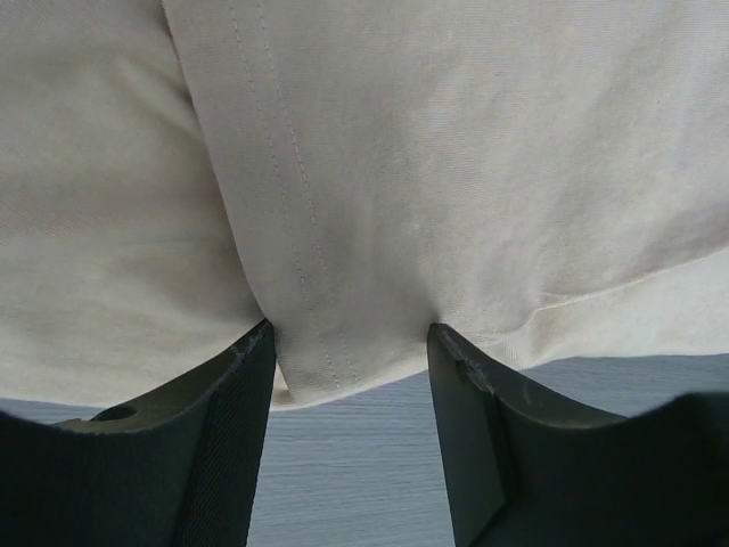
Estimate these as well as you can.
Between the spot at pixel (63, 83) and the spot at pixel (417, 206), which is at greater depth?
The spot at pixel (417, 206)
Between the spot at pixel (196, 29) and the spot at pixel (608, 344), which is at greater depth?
The spot at pixel (608, 344)
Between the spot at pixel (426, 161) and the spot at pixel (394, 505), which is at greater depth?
The spot at pixel (394, 505)
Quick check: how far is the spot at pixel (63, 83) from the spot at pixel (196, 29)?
3.4 cm
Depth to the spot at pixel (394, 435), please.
21.6 cm
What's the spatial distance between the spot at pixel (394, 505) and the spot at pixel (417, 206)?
18.0 cm
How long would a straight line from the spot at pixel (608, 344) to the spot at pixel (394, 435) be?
10.6 cm
